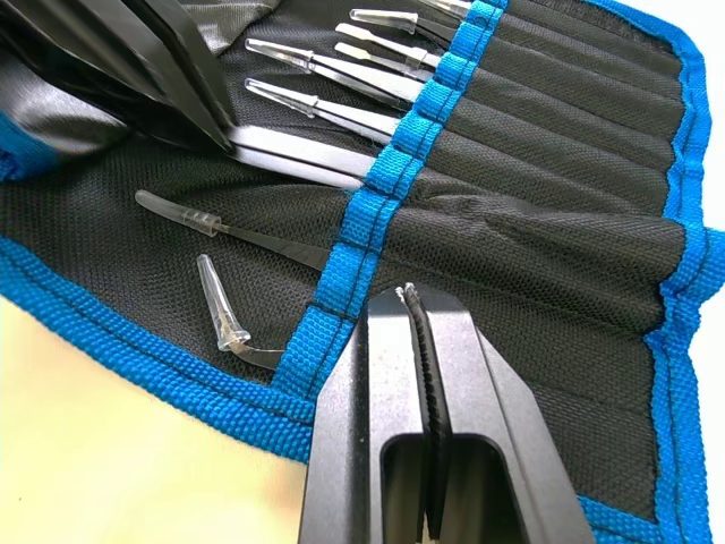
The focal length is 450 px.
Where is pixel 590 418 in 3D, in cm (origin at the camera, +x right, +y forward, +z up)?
(5.1, 9.8, -3.4)

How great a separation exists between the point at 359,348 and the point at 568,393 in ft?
0.188

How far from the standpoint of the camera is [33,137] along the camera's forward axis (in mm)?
109

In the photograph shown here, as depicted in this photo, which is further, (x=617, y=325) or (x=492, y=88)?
(x=492, y=88)

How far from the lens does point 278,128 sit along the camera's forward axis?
13.4 cm

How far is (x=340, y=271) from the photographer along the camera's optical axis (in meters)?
0.109

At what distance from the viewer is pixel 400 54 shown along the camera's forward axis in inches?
6.27

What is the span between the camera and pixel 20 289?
94 millimetres

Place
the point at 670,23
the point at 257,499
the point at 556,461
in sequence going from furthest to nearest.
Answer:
the point at 670,23 → the point at 257,499 → the point at 556,461

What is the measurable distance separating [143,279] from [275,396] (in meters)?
0.043

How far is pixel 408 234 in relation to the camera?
0.356 feet

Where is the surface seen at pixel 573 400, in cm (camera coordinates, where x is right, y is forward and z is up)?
(4.8, 9.9, -3.0)

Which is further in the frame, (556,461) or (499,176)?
(499,176)

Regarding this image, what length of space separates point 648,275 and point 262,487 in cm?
10.2

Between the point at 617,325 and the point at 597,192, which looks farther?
the point at 597,192

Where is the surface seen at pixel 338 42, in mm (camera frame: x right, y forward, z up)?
(-9, 158, 82)

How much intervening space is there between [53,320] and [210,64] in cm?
7.5

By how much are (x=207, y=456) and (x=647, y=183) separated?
0.153 metres

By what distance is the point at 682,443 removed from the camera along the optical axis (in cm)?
9.6

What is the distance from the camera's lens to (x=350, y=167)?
0.410 ft

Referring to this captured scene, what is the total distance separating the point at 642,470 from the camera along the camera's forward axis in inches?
3.64

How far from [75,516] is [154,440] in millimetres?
20

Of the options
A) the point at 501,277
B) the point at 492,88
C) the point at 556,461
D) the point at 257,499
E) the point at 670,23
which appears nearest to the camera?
the point at 556,461
